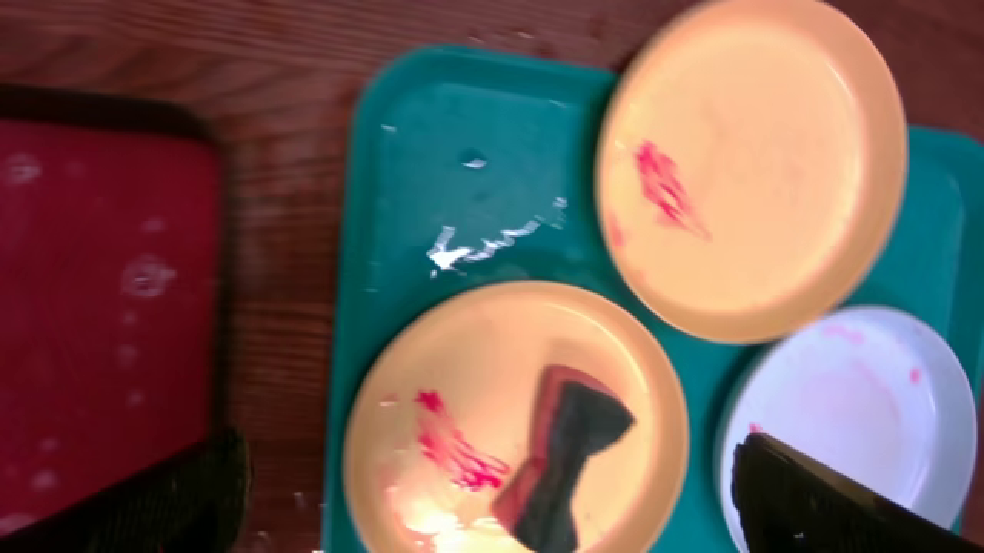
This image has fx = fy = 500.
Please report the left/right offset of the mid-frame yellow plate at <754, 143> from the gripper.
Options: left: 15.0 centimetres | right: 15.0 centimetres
right: 15.0 centimetres

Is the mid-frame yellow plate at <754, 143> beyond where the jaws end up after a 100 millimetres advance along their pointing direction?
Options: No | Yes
Yes

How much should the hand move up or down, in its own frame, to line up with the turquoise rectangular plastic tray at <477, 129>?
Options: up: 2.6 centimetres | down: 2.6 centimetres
up: 2.6 centimetres

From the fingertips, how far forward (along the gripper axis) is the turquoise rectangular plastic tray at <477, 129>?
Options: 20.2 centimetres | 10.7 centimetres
20.2 centimetres

